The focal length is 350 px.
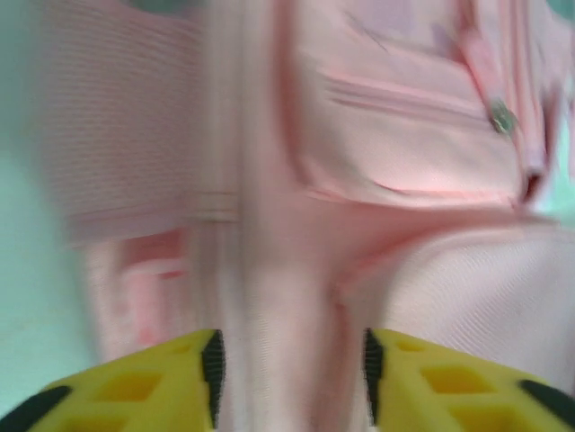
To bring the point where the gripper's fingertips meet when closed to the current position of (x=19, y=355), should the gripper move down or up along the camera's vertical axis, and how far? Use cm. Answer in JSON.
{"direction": "down", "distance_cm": 2.5}

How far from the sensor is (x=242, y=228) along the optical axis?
0.113 metres

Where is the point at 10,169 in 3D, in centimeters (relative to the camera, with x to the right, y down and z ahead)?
(-11.3, -1.9, 14.2)

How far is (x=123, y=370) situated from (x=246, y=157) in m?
0.067

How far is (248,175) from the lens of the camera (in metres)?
0.112

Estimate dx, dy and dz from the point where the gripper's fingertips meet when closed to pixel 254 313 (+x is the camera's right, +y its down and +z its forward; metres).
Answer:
(-0.013, -0.002, 0.025)

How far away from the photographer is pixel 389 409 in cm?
7.9

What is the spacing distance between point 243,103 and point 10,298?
0.131m

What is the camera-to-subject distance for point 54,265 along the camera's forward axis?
0.509 feet

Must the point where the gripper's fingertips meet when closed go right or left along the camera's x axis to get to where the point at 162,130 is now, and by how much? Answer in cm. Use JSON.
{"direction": "left", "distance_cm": 4.0}

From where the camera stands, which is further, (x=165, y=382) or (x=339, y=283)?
(x=339, y=283)

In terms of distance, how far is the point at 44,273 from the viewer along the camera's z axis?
0.153 metres

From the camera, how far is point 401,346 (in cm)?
7.9

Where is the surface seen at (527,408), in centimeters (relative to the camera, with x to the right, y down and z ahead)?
(3.9, 3.1, 5.6)

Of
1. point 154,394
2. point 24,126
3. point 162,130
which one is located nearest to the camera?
point 154,394

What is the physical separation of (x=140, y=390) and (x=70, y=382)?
0.013 metres

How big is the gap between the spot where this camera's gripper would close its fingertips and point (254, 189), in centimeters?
4.9

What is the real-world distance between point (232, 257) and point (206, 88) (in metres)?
0.053

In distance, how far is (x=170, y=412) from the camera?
0.062m

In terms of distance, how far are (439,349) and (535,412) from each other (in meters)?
0.022

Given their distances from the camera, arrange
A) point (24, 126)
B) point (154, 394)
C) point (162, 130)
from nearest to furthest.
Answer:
1. point (154, 394)
2. point (162, 130)
3. point (24, 126)

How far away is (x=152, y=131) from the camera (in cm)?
10.8

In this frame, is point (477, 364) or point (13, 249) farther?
point (13, 249)

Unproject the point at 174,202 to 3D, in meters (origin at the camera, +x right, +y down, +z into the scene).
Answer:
(-0.036, -0.004, 0.111)

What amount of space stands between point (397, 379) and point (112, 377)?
5.8cm

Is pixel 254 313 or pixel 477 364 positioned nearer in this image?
pixel 477 364

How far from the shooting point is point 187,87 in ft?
0.348
